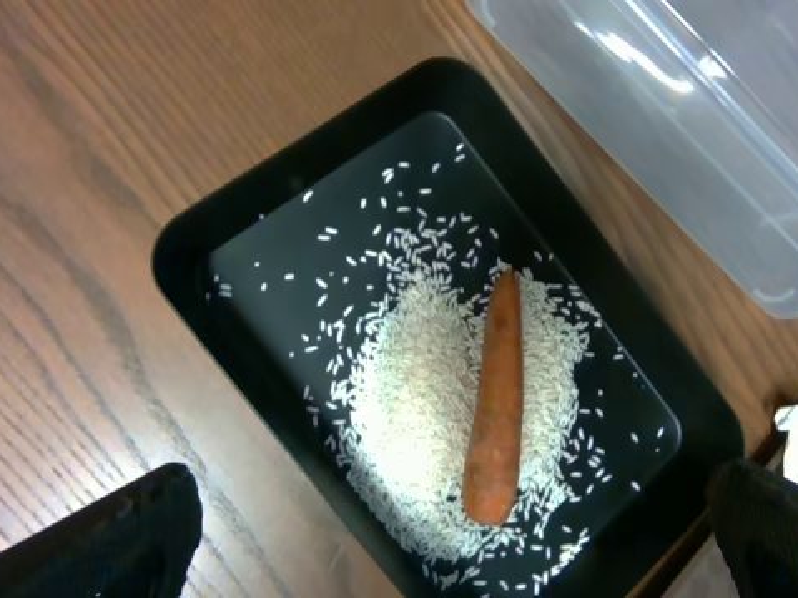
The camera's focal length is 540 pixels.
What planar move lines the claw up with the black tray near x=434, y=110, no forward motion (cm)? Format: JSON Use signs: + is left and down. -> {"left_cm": 0.9, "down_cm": -3.4}
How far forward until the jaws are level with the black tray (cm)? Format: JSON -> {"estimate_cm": 25.0}
